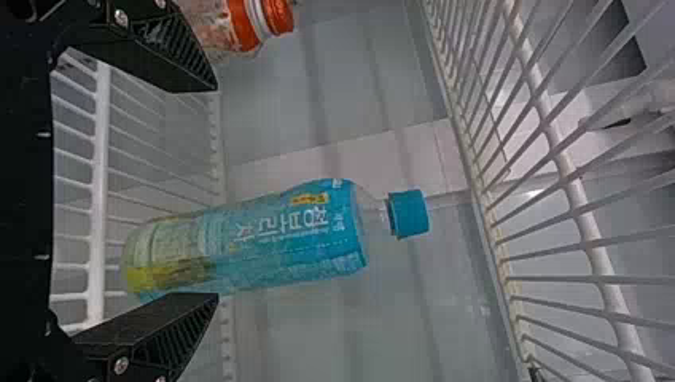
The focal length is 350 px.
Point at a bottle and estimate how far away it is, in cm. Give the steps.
Pixel: (293, 237)
Opposite edges: (123, 261), (425, 213)
Size in the image = √((425 − 123)² + (261 − 213)²) = 306 px
True size ≈ 20.3 cm
Distance from the camera = focal length × true size / size in the image = 350 × 20.3 / 306 = 23.2 cm
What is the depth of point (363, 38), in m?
0.432
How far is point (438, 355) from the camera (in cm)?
33.8
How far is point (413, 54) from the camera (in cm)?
41.8
